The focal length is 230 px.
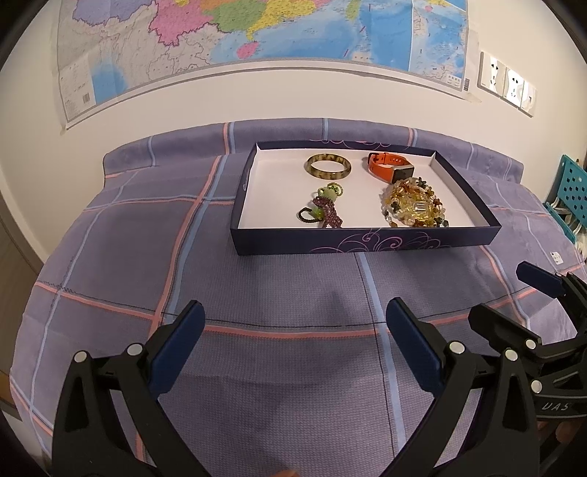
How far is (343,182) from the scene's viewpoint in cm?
27.9

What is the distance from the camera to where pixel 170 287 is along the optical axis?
6.69 inches

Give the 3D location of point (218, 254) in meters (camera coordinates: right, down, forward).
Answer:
(-0.070, 0.016, 0.198)

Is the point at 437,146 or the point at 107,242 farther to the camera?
the point at 437,146

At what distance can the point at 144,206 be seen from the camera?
245mm

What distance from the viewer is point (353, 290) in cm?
17.4

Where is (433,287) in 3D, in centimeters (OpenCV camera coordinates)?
(12.4, 4.5, 17.1)

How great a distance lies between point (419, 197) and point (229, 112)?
1.106 ft

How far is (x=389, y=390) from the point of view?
0.378ft

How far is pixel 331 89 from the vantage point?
32.3 cm

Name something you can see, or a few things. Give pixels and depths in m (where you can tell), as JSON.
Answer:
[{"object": "plaid bedspread", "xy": [121, 235], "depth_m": 0.209}, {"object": "garnet-green trinket", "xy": [323, 209], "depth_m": 0.229}, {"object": "mottled bangle", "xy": [327, 166]}]

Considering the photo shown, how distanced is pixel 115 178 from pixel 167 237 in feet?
0.894

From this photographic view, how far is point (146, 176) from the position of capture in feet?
1.000

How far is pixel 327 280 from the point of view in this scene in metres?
0.181

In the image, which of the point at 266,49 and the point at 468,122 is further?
the point at 468,122

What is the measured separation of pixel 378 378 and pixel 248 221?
0.602ft

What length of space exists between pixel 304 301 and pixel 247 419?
0.318 feet

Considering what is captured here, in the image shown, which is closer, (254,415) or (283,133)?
(254,415)
